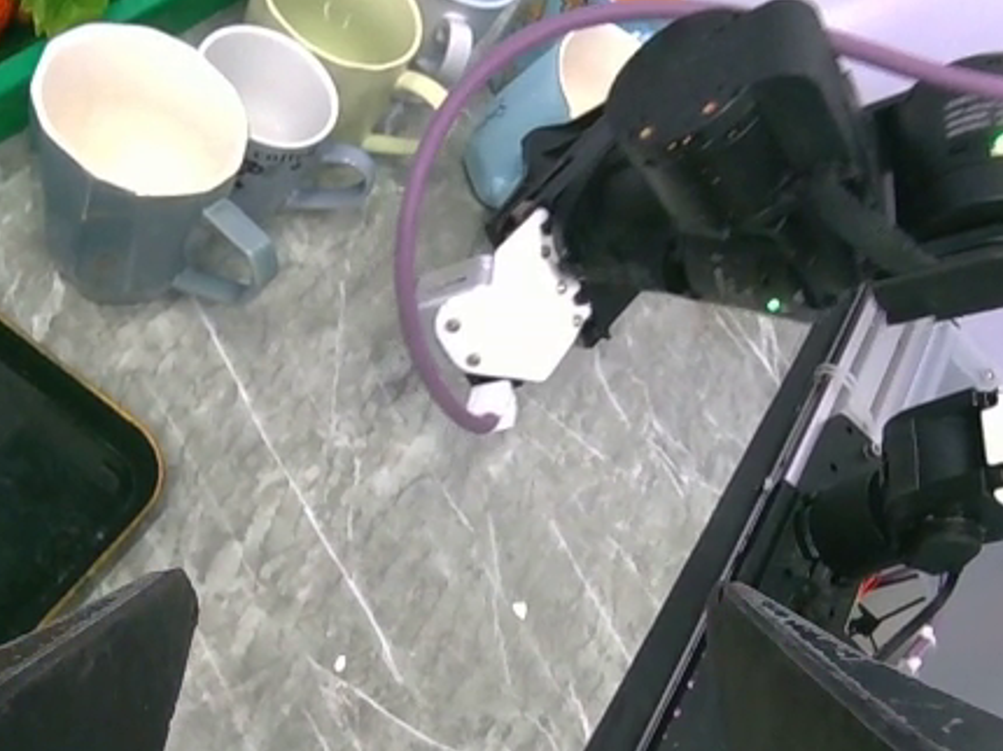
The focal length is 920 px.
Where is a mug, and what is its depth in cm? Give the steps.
Location: (136, 117)
Edge pixels: (131, 27), (167, 291)
Apparent span = √((167 − 131)² + (291 − 27)²) = 266 px
Actual span ≈ 11.2 cm
Distance from the camera = focal length × actual span ÷ apparent span = 920 × 11.2 ÷ 266 = 38.7 cm
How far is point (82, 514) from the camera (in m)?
0.409
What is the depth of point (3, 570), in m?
0.387
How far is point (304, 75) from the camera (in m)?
0.448
